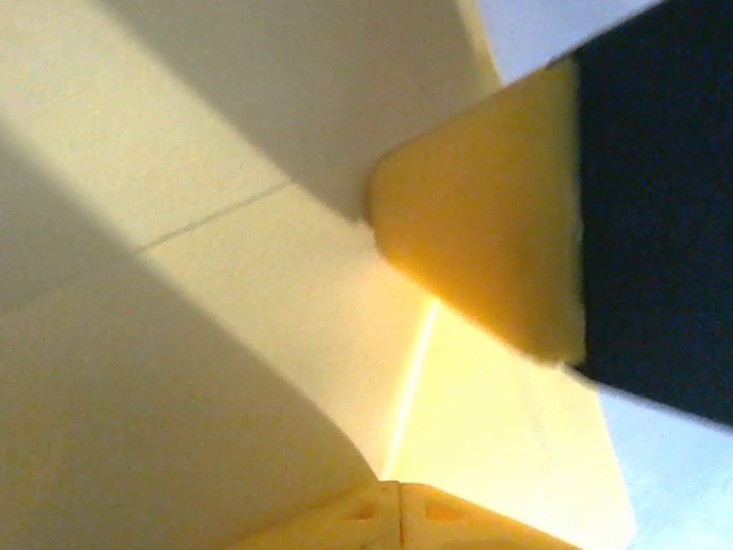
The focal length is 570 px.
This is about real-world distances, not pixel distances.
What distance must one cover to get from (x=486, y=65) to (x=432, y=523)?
78 mm

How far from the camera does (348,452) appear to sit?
3.56 inches

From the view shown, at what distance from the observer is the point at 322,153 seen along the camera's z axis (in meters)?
0.089

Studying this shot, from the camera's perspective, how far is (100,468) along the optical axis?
7.4 centimetres

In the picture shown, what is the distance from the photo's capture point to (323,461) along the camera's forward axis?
0.089m

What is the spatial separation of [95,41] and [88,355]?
4.0cm

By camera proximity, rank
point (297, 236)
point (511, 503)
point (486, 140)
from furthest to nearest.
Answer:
point (511, 503)
point (297, 236)
point (486, 140)

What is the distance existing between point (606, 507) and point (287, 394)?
0.261ft

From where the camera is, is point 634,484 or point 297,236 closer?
point 297,236

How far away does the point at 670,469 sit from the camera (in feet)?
0.428

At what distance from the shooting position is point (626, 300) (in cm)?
6.0

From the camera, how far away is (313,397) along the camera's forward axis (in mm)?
88

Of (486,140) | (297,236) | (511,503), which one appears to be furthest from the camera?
(511,503)

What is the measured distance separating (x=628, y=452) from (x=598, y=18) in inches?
3.66

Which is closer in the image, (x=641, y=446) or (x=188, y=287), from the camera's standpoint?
(x=188, y=287)

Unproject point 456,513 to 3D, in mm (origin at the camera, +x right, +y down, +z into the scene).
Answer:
(13, 33, 78)

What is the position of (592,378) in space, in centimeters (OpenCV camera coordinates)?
(2.6, 1.2, 6.4)

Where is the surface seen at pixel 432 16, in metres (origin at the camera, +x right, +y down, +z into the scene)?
(0.011, -0.044, 0.098)

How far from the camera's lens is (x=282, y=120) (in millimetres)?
86

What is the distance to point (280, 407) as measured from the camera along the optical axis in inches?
3.36

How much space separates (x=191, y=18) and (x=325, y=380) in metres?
0.055

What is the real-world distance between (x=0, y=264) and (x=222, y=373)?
0.030m

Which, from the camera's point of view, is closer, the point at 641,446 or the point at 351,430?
the point at 351,430
